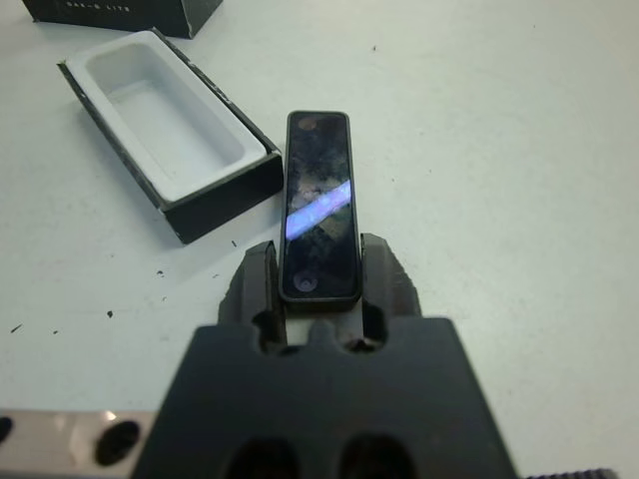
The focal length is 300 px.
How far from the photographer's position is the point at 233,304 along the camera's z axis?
8.0cm

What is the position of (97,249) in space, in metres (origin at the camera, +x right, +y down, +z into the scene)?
(-0.088, -0.002, 0.111)

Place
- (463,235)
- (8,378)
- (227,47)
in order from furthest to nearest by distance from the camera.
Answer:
(227,47), (463,235), (8,378)

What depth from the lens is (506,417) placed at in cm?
9.6

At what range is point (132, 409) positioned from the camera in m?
0.089

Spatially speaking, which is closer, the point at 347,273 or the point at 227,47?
the point at 347,273

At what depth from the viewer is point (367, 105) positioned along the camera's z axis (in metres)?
0.163

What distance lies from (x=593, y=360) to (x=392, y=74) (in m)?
0.175

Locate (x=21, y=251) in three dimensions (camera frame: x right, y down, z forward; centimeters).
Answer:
(-11.6, -0.1, 10.8)

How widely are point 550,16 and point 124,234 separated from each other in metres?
0.358

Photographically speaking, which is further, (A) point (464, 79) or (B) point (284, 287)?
(A) point (464, 79)

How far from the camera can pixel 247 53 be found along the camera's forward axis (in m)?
0.175

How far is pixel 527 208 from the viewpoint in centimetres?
13.9

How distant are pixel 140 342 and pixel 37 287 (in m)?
0.045

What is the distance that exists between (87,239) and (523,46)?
29.4cm

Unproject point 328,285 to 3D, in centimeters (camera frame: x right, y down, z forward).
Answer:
(0.0, 1.0, 9.9)

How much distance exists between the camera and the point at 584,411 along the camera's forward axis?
0.099 meters

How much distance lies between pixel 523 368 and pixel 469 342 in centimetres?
2.0

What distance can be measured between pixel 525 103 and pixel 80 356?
0.820ft

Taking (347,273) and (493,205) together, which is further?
(493,205)

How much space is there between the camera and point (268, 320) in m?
0.078

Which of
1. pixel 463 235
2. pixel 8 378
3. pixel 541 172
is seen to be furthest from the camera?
pixel 541 172

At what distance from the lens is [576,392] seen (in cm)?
10.2
